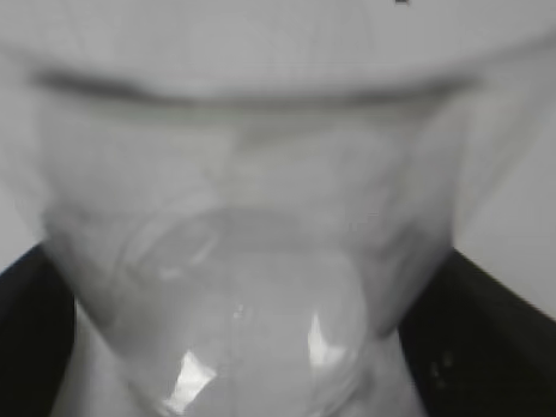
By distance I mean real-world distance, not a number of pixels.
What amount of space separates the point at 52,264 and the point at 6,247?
2.5cm

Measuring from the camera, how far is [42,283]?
0.10 meters

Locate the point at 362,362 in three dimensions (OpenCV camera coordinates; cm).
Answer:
(1.6, 3.0, 11.9)

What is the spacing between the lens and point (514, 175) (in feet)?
0.48

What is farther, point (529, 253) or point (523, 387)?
point (529, 253)

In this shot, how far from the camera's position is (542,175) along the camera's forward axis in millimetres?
148

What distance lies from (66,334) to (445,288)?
74 mm

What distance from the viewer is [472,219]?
139 mm

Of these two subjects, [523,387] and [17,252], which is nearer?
[523,387]

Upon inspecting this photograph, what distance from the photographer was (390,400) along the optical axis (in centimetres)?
11.3

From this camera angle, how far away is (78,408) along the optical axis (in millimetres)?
109

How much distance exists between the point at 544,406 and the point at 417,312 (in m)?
0.04

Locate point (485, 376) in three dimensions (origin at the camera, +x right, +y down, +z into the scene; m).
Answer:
(0.031, 0.025, 0.093)

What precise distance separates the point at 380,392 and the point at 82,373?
5.6 cm

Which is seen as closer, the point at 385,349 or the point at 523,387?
the point at 523,387

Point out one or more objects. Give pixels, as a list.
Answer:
- cup (243, 201)

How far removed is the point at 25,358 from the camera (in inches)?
3.88

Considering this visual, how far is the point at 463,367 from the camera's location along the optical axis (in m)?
0.10
